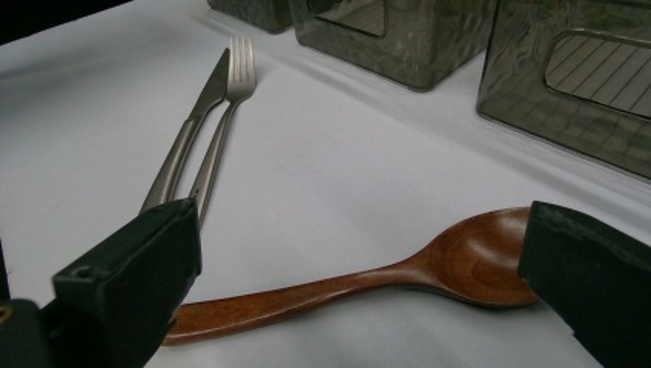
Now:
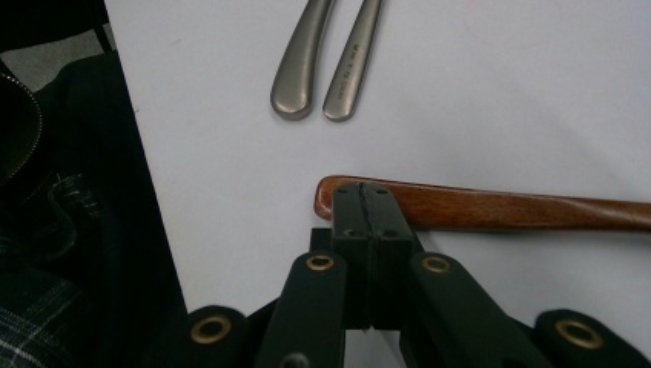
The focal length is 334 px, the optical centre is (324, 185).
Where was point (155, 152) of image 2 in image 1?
hidden
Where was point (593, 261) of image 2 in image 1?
[353, 319]
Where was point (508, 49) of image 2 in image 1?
[303, 177]
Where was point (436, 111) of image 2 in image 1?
[254, 229]
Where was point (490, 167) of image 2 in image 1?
[288, 265]
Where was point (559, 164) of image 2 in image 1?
[333, 253]
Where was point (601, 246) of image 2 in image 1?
[357, 306]
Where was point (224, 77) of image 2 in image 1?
[95, 229]
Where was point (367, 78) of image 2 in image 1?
[206, 213]
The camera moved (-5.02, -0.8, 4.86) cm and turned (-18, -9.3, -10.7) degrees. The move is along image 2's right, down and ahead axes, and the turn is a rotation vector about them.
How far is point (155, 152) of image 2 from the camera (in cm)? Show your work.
In image 1: hidden, so can't triangulate
Depth by eye ≈ 14.6 cm
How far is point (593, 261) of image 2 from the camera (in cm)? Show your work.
In image 1: (353, 319)
Lens distortion: small
With the camera's turn undone = (353, 319) rotated by (18, 9.3, 10.7) degrees = (390, 217)
Parallax in x = 390 - 593 = -203 px
Pixels from centre = 390 - 324 = 66 px
Depth = (focal length × move right - pixels from centre × move ahead) / parallax = (334 × (-5.02) - 66 × 4.86) / (-203) = (-1676.68 - 320.76) / (-203) = -1997.44 / (-203) = 9.8 cm
